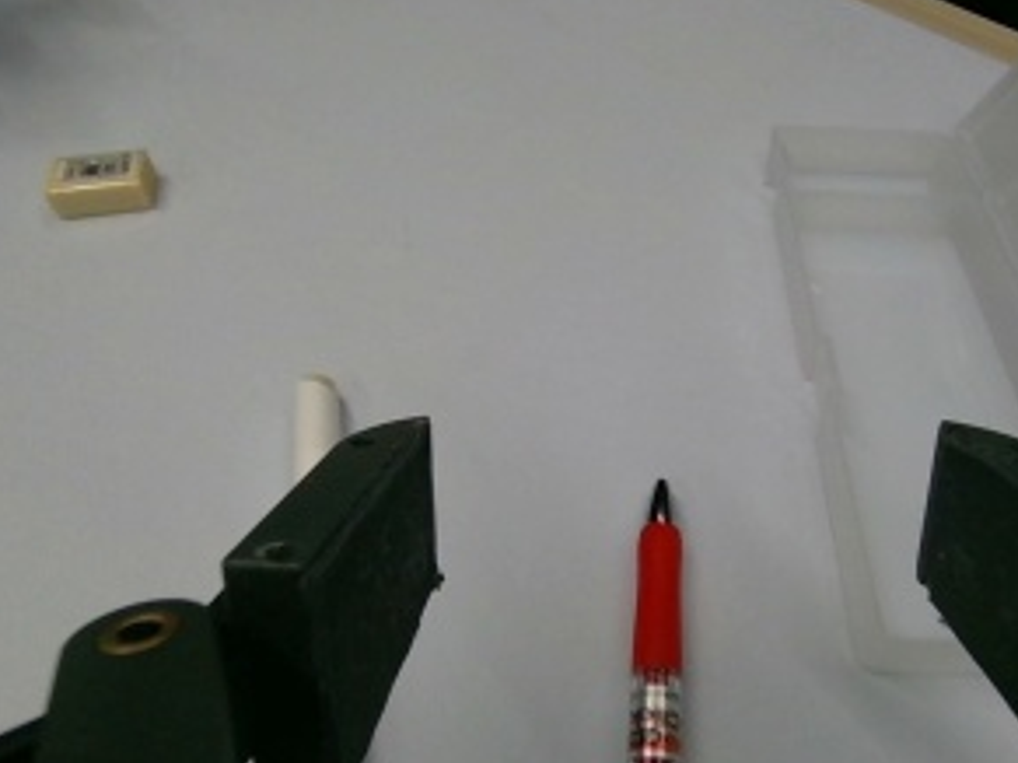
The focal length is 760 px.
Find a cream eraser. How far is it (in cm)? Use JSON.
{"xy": [103, 183], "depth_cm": 27.1}
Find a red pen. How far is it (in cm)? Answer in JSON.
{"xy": [659, 551], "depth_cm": 18.6}
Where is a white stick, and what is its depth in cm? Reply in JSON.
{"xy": [320, 400], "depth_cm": 21.5}
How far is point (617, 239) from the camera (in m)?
0.28
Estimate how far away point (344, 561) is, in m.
0.07
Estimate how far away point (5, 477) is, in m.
0.21
